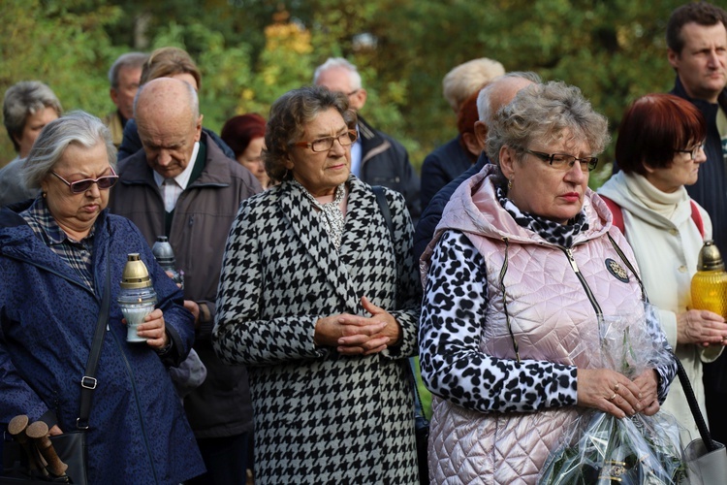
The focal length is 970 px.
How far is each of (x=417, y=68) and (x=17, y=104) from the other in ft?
41.8

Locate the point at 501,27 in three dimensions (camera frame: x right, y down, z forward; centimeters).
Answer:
(227, -353, 1598)

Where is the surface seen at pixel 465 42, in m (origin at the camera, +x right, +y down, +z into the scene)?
(1.80, -3.52, 17.09)

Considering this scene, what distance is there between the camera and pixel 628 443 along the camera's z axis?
3.11 m

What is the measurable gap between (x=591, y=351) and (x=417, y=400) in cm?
116

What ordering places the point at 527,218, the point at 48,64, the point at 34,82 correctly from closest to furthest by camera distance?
the point at 527,218, the point at 34,82, the point at 48,64

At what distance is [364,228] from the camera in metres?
3.95

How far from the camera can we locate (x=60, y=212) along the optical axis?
3.92m

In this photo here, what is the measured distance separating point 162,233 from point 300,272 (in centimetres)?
117

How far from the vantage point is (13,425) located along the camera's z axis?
11.1ft

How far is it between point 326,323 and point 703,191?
2320 millimetres

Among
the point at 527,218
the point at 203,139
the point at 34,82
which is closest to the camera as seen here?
the point at 527,218

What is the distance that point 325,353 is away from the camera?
379cm

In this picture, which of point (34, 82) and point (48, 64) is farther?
point (48, 64)

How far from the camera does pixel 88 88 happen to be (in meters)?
12.2

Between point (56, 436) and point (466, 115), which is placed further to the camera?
point (466, 115)

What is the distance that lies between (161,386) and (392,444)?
3.15 feet

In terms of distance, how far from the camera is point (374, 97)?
48.5ft

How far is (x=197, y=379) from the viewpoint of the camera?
4.41 m

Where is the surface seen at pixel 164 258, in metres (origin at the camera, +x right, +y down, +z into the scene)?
(-0.90, 0.07, 4.40)

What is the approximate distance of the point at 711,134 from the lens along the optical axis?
5.25 m

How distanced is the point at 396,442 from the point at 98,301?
131 cm

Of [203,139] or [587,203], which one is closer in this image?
[587,203]
